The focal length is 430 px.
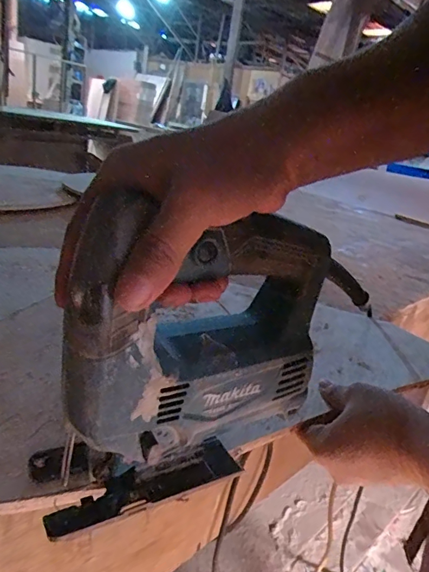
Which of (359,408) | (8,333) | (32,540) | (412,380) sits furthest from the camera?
(412,380)

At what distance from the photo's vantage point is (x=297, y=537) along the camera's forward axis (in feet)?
3.868

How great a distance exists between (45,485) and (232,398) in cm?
13.5

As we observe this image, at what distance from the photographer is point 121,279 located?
210mm

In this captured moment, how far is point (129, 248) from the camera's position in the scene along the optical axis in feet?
0.696

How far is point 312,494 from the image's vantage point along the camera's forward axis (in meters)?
1.308

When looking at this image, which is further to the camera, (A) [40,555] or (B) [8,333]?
(B) [8,333]

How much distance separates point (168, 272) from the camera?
20.9 centimetres

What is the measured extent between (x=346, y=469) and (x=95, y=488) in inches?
7.88

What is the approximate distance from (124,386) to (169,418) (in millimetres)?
42

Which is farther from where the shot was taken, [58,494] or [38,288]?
[38,288]

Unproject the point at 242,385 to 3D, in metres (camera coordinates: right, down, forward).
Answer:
(0.019, 0.066, 0.283)

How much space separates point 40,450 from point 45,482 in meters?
0.027

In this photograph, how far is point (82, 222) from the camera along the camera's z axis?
0.736ft

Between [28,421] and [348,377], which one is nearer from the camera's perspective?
[28,421]

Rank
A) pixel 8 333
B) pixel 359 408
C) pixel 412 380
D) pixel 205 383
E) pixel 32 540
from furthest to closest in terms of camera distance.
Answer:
pixel 412 380 > pixel 8 333 > pixel 359 408 > pixel 32 540 > pixel 205 383

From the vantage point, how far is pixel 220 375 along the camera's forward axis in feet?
0.879

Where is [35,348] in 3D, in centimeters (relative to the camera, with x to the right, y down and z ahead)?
(-17.6, 6.1, 41.9)

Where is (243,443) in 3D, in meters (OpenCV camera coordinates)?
(0.024, 0.129, 0.349)

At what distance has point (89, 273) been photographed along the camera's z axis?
0.218 metres

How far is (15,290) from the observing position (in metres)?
0.525

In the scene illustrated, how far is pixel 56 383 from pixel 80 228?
0.205 m

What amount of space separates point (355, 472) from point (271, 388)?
0.118m
